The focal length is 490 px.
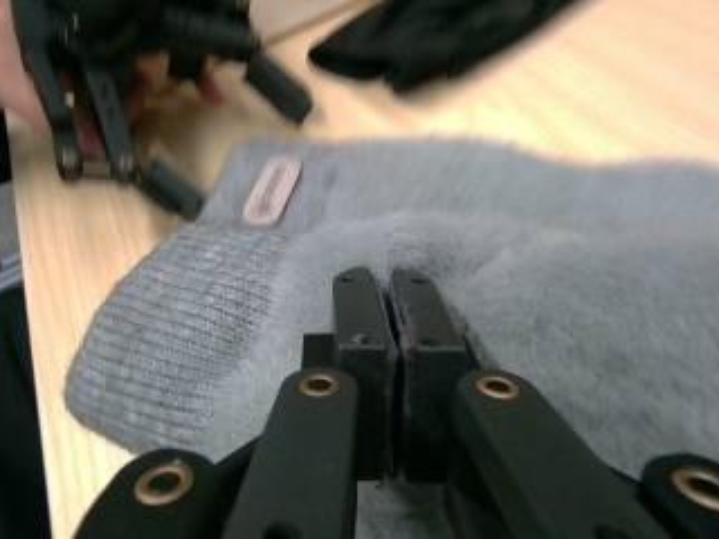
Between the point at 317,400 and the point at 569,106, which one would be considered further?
the point at 569,106

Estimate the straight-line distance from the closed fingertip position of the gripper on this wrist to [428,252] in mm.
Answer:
34

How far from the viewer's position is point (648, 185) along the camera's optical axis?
0.178 meters

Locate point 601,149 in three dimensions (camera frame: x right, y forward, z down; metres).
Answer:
(0.111, 0.231, -0.056)

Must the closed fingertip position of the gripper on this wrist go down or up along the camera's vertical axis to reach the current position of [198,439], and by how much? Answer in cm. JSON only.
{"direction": "down", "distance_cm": 3.6}

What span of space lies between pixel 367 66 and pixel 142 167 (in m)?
0.145

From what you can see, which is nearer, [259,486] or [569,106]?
[259,486]

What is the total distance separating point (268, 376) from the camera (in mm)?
123

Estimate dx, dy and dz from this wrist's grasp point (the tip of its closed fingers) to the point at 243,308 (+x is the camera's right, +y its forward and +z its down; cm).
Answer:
(-3.7, 3.5, 0.6)

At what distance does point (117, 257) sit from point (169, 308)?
0.111m

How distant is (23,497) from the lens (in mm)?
260

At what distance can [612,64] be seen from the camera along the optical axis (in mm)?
265

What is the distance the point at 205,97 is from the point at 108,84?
8.8 centimetres

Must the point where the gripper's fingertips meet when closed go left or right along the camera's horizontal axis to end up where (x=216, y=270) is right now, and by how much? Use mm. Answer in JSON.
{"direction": "left", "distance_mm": 49}

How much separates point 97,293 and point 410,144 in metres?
0.164

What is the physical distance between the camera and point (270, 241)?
0.168 meters

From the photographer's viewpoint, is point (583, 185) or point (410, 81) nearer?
point (583, 185)

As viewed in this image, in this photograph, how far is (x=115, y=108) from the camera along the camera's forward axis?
8.31 inches

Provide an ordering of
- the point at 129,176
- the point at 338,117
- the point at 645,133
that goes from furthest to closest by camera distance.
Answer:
the point at 338,117 > the point at 645,133 > the point at 129,176

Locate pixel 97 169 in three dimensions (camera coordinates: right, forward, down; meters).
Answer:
(-0.117, 0.211, -0.045)

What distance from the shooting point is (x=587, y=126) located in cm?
24.1

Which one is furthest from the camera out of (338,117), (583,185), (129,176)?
(338,117)

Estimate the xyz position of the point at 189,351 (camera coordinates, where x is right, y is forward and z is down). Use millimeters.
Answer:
(-50, 141, 24)

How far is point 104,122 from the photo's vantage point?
8.13 inches

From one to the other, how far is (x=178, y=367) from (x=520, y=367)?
94 mm

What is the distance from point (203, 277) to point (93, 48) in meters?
0.130

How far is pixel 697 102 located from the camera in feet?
0.783
